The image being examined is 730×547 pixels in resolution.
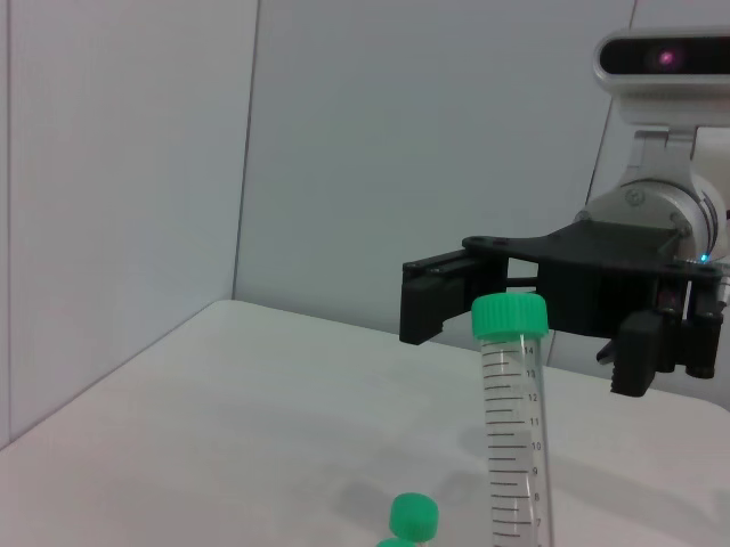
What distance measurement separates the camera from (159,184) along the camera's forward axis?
2.053 ft

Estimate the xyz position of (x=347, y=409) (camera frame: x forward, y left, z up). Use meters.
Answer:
(0.612, 0.009, -0.117)

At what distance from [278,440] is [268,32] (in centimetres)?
45.7

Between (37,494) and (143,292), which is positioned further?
(143,292)

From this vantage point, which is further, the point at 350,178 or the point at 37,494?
the point at 350,178

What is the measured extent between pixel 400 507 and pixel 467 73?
1.827 feet

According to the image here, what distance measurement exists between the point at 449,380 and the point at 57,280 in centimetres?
38.3

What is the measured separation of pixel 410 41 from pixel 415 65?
2.5 centimetres

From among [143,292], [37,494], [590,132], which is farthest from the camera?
[590,132]

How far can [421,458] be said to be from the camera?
55.4cm

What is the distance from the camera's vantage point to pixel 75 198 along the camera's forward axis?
513mm

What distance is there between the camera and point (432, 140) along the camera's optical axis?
0.761 m

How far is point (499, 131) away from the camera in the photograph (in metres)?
0.745

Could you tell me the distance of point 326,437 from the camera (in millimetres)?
561

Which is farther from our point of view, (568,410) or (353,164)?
(353,164)

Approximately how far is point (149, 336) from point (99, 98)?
0.242 metres

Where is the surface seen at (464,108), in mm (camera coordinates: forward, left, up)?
(745, -114, 180)

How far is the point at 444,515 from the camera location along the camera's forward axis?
1.598 feet

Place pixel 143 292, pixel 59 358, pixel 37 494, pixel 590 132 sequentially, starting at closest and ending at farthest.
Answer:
pixel 37 494
pixel 59 358
pixel 143 292
pixel 590 132

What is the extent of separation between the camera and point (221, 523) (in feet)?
1.440

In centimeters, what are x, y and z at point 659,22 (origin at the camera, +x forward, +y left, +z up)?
(68.8, -29.6, 25.0)

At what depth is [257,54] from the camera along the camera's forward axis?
2.550ft

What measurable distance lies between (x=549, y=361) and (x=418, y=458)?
12.28 inches
